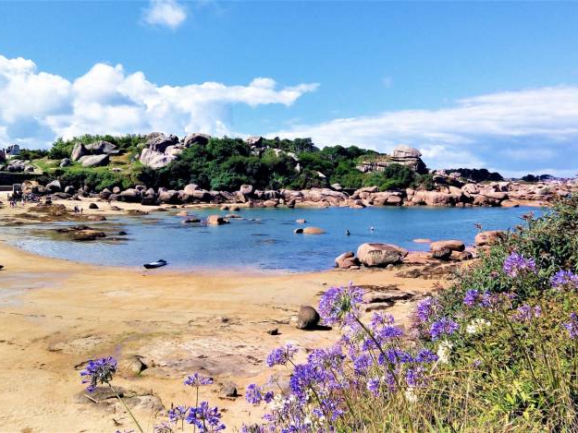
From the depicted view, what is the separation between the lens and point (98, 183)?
77449 mm

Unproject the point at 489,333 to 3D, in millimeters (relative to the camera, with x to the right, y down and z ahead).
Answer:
(2561, 1501, 5287)

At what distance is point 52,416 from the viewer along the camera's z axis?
763 cm

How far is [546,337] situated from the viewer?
15.7 ft

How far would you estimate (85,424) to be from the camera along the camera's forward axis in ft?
24.1

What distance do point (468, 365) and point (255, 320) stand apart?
33.5ft

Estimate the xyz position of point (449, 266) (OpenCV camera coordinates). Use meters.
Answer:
(8.43, 2.62, 21.68)

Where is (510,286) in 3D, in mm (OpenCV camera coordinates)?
(3522, 1123, 6608)

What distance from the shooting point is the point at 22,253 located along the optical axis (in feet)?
90.0

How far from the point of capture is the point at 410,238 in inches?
1592

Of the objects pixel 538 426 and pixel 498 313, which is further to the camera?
pixel 498 313

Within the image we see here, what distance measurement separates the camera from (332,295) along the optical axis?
12.5ft

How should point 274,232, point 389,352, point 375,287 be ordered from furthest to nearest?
1. point 274,232
2. point 375,287
3. point 389,352

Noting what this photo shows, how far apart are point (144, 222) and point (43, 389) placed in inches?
1693

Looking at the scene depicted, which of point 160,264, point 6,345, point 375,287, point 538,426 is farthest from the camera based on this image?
point 160,264

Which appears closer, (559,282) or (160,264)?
(559,282)

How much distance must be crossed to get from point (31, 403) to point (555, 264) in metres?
10.0

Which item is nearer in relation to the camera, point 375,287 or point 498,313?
point 498,313

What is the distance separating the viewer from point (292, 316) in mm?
14277

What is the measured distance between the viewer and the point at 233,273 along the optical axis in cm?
2368

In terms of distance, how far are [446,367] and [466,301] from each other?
897mm

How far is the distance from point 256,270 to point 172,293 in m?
7.63

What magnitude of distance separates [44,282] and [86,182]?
6363 centimetres
